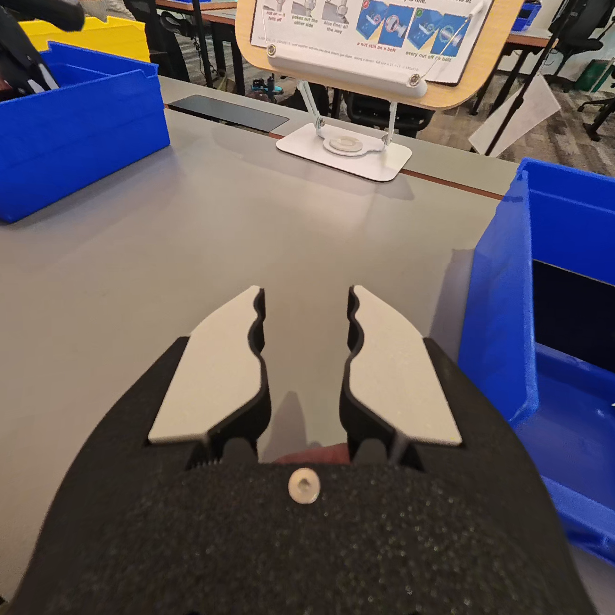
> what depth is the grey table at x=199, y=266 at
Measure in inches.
10.9
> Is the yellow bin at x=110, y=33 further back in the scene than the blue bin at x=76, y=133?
yes
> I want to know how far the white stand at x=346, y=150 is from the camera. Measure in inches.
18.2
